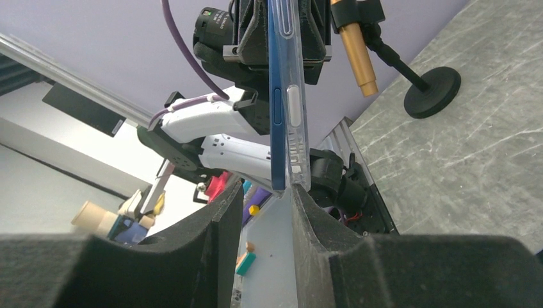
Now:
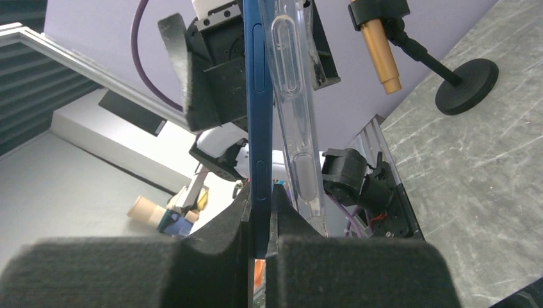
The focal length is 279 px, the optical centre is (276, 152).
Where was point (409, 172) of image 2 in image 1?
[381, 173]
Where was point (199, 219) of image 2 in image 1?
[155, 223]
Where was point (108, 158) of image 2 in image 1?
[48, 160]
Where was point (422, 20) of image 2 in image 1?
[390, 27]
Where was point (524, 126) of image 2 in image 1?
[487, 129]
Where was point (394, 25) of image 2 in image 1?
[370, 30]
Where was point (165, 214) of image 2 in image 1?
[117, 220]
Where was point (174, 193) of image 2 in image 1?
[127, 198]
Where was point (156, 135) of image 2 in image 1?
[112, 135]
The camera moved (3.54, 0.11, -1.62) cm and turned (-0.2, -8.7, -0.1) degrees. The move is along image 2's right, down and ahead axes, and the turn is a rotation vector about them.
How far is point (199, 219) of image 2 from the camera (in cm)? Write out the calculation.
In image 1: (155, 223)
Lens distortion: small
With the camera's turn undone = (155, 223) rotated by (0.2, 8.7, 0.1) degrees = (203, 218)
Shift in x = 203 - 199 = 4 px, too small to triangulate
Depth ≈ 289.0 cm
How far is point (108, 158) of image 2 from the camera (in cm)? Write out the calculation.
In image 1: (48, 160)
Lens distortion: small
With the camera's turn undone = (48, 160) rotated by (0.2, 8.7, 0.1) degrees = (111, 158)
Shift in x = 111 - 108 = 3 px, too small to triangulate
Depth ≈ 312.3 cm
